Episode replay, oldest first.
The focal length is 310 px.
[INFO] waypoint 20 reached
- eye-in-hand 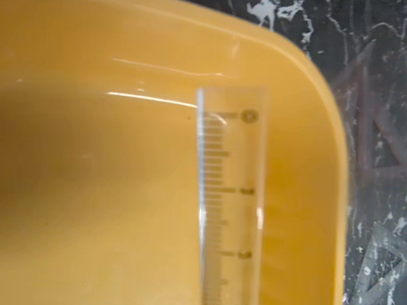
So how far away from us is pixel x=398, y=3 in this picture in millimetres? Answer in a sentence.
From the viewpoint of this photo, pixel x=398, y=3 is 250 millimeters away.

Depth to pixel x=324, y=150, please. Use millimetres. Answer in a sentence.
The z-distance from the camera to pixel x=324, y=150 is 133 millimeters.

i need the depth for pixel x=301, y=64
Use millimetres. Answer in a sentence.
The camera is separated from pixel x=301, y=64 by 122 millimeters.

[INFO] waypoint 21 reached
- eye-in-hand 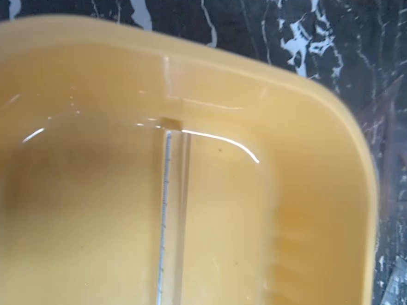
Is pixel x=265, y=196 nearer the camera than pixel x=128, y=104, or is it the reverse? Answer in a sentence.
In this photo, of pixel x=265, y=196 and pixel x=128, y=104, the one closer to the camera is pixel x=128, y=104.

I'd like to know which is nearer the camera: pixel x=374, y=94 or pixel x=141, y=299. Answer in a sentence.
For pixel x=374, y=94 versus pixel x=141, y=299, closer to the camera is pixel x=141, y=299.

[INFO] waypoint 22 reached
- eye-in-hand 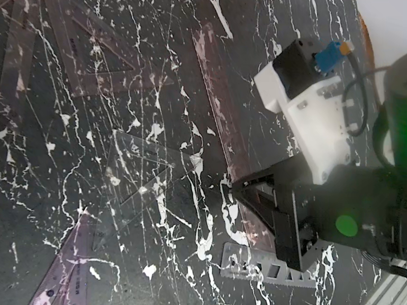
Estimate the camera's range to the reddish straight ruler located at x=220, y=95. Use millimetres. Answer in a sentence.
From the viewpoint of this photo, the reddish straight ruler located at x=220, y=95 is 324 millimeters away.

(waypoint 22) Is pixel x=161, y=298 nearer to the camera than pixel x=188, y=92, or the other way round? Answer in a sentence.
Depth-wise, of pixel x=188, y=92 and pixel x=161, y=298, the nearer is pixel x=161, y=298.

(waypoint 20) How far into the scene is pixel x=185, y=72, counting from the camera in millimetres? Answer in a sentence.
The range from the camera to pixel x=185, y=72 is 149 millimeters.

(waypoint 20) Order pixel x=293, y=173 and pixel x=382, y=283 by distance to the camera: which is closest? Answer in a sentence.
Between pixel x=293, y=173 and pixel x=382, y=283, the lens is nearest to pixel x=293, y=173.

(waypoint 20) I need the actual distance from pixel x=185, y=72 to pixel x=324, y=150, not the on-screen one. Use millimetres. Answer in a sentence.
The segment joining pixel x=185, y=72 and pixel x=324, y=150 has a length of 72 millimeters.

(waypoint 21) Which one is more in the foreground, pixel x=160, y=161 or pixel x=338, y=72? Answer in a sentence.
Of pixel x=160, y=161 and pixel x=338, y=72, the camera is closer to pixel x=160, y=161.

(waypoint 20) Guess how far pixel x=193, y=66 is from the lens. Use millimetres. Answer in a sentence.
The estimated depth of pixel x=193, y=66 from the camera is 143 millimeters.

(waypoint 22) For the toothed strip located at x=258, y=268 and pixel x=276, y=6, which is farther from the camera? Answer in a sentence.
As for the toothed strip located at x=258, y=268 and pixel x=276, y=6, the farther away is pixel x=276, y=6.

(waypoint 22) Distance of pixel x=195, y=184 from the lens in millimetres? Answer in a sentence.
Measured from the camera, pixel x=195, y=184 is 289 millimeters away.

